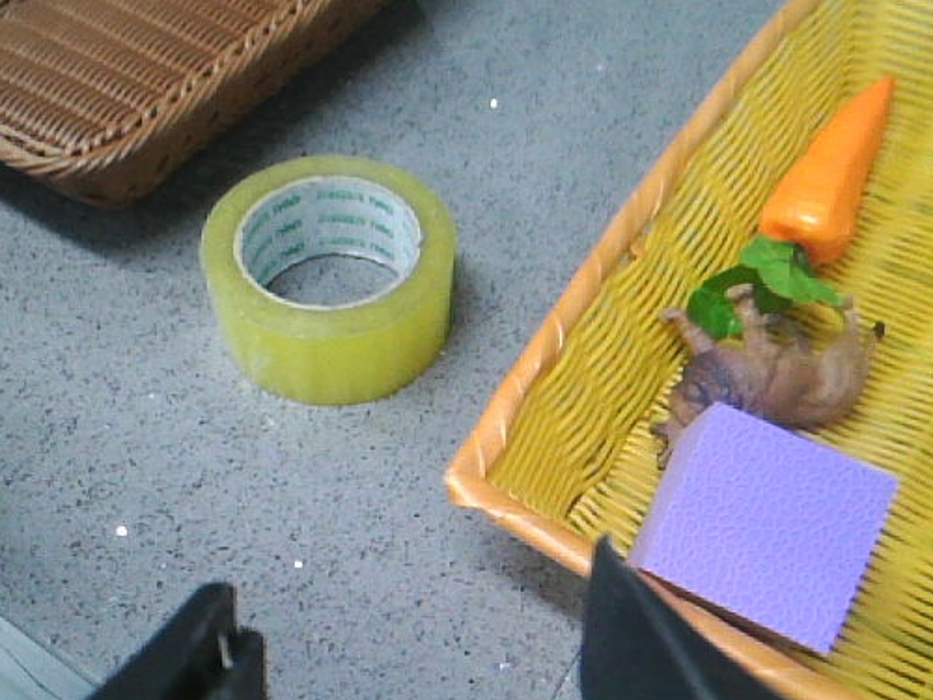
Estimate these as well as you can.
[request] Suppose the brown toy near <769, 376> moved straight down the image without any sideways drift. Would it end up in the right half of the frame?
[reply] Yes.
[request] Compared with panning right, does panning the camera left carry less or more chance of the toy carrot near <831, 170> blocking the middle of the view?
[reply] Less.
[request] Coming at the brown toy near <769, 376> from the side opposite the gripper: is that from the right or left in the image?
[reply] Right.
